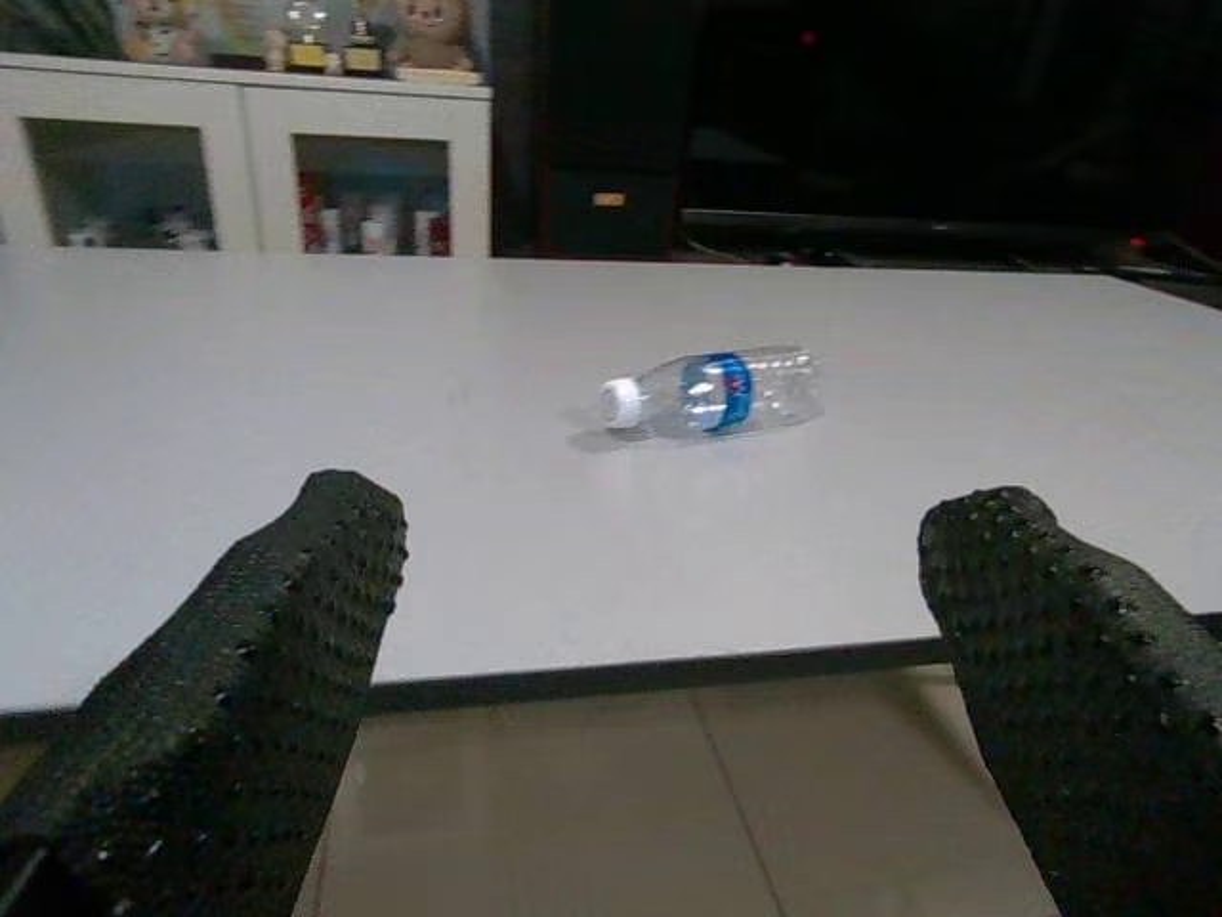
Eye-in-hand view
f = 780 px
Question: Before the grasp: does the bottle near (x=766, y=386) fit within a 30 millimeters grip aperture? (yes/no)
Answer: No.

Question: Straight-line distance, the white cap near (x=621, y=392) to the bottle near (x=766, y=386)?
Answer: The straight-line distance between the white cap near (x=621, y=392) and the bottle near (x=766, y=386) is 97 millimeters.

Question: How far does the bottle near (x=766, y=386) lie from the point of view of this shot?
Answer: The camera's distance to the bottle near (x=766, y=386) comes out to 481 millimeters.

